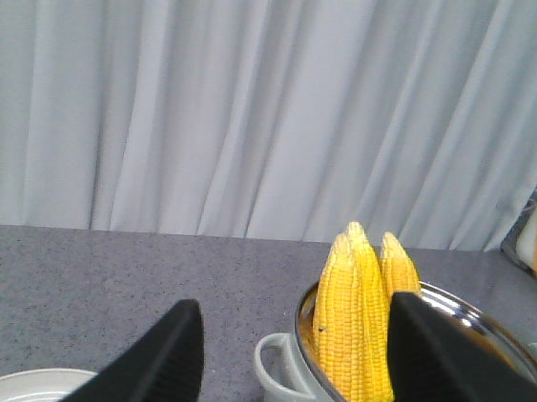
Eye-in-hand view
If this image is rotated 90 degrees clockwise, would the corn end up above or below the gripper?
Answer: below
Is nudging the corn to the left in the camera frame the way to close the gap between it and the gripper?
Answer: yes
If you faced the camera, which of your ears, left or right, would be nearer to the white plate seen at [30, 391]?
Answer: right
